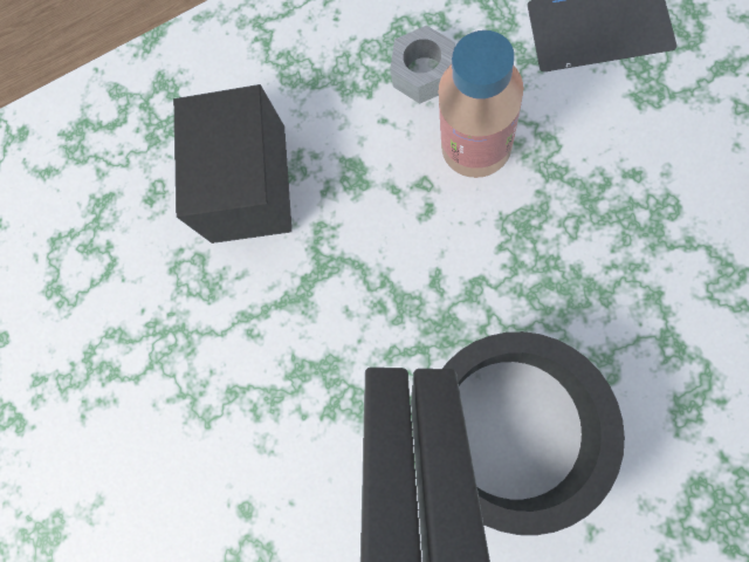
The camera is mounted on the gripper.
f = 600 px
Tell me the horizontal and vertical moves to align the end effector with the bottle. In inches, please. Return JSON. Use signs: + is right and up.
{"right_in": 1.8, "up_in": 0.3}
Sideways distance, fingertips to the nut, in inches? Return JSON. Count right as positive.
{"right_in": 0.8}
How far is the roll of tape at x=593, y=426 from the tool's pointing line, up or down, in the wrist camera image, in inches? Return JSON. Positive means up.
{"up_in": -5.2}
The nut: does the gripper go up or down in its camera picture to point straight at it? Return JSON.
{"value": "up"}
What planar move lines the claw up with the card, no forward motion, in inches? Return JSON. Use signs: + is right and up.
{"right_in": 5.4, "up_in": 1.1}
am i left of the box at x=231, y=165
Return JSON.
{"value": false}
